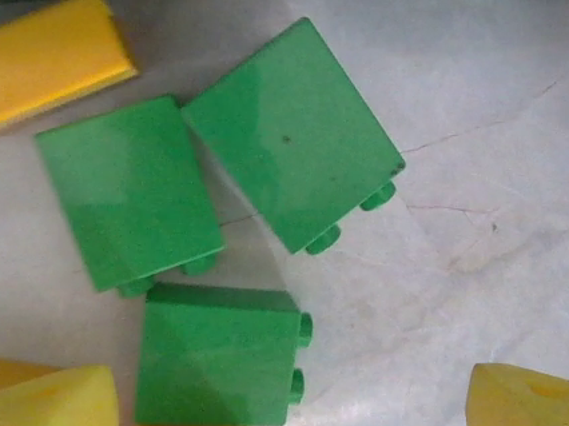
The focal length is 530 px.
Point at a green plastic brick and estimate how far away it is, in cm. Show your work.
Position in the image: (219, 346)
Opposite edges: (142, 353), (294, 362)
Span in the image = sqrt((294 - 142)^2 + (362 - 353)^2) = 152 px
Actual span ≈ 3.7 cm
Distance from the camera = focal length * actual span / span in the image = 530 * 3.7 / 152 = 12.9 cm
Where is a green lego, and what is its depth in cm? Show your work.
Position in the image: (122, 166)
Opposite edges: (103, 115), (160, 271)
Span in the image = sqrt((160 - 103)^2 + (271 - 115)^2) = 166 px
Actual span ≈ 3.8 cm
Distance from the camera = focal length * actual span / span in the image = 530 * 3.8 / 166 = 12.1 cm
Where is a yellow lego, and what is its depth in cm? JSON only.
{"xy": [62, 52], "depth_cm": 9.6}
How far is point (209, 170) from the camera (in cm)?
13.6
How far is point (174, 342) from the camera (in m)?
0.12
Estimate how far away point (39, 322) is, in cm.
13.3
